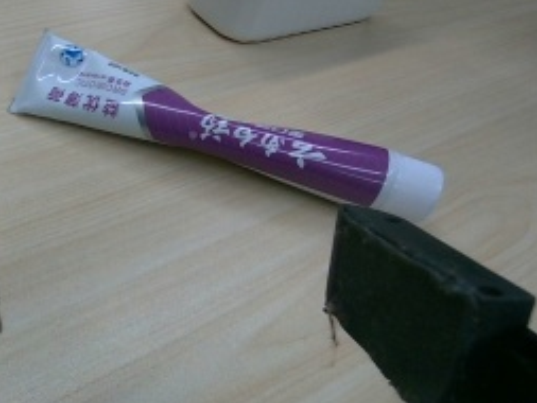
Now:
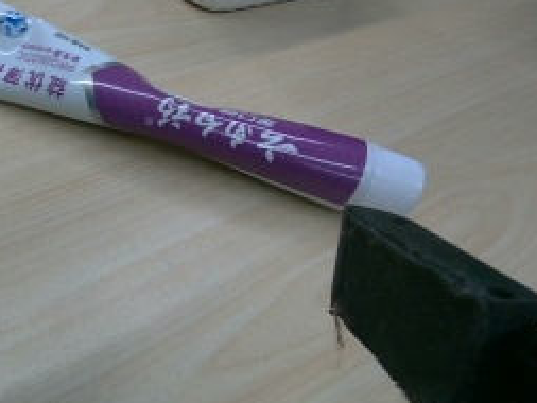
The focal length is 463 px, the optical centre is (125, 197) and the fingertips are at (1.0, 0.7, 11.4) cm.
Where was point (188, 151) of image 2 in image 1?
[227, 162]
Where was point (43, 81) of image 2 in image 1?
[99, 103]
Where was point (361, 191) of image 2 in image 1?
[385, 194]
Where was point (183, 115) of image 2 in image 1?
[223, 129]
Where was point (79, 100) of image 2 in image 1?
[131, 119]
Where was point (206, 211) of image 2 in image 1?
[244, 214]
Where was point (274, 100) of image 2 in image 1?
[303, 118]
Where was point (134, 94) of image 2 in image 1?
[179, 112]
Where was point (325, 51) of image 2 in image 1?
[348, 75]
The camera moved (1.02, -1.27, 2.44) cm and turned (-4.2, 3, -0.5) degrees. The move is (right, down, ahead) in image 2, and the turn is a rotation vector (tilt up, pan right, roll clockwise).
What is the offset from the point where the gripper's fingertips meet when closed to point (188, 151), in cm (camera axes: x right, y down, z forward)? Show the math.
In image 1: (227, 162)
Lens distortion: small
With the camera's turn undone = (227, 162) rotated by (4.2, -3, 0.5) degrees = (203, 129)
Parallax in y = 129 - 151 = -22 px
Pixels from centre = 129 - 197 = -68 px
Depth = (focal length · move down - pixels from centre · move ahead) / parallax = (463 · (-1.27) - (-68) · 2.44) / (-22) = (-588.01 - (-165.92)) / (-22) = -422.09 / (-22) = 19.2 cm
Right of the camera = (x - centre x) · depth / focal length = (188 - 125) · 19.2 / 463 = 2.6 cm
Down from the camera = (y - centre y) · depth / focal length = (151 - 197) · 19.2 / 463 = -1.9 cm
Offset = (right, down, depth) - fingertips = (2.6, -1.9, 19.2) - (1.0, 0.7, 11.4) = (1.6, -2.6, 7.8) cm
Between the fingers? no
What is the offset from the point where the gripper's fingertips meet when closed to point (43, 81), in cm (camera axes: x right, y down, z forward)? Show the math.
In image 1: (99, 103)
Lens distortion: small
With the camera's turn undone = (99, 103) rotated by (4.2, -3, 0.5) degrees = (75, 66)
Parallax in x = 75 - 43 = 32 px
Pixels from centre = 75 - 125 = -50 px
Depth = (focal length · move right - pixels from centre · move ahead) / parallax = (463 · 1.02 - (-50) · 2.44) / 32 = (472.26 - (-122)) / 32 = 594.26 / 32 = 18.6 cm
Right of the camera = (x - centre x) · depth / focal length = (43 - 125) · 18.6 / 463 = -3.3 cm
Down from the camera = (y - centre y) · depth / focal length = (81 - 197) · 18.6 / 463 = -4.7 cm
Offset = (right, down, depth) - fingertips = (-3.3, -4.7, 18.6) - (1.0, 0.7, 11.4) = (-4.3, -5.4, 7.2) cm
Between the fingers? no
